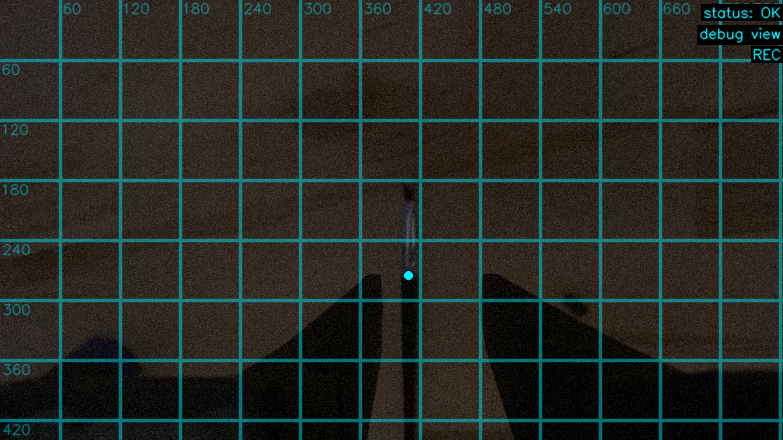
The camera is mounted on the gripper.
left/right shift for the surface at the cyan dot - Left by 8 mm
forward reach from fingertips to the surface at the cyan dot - 37 mm
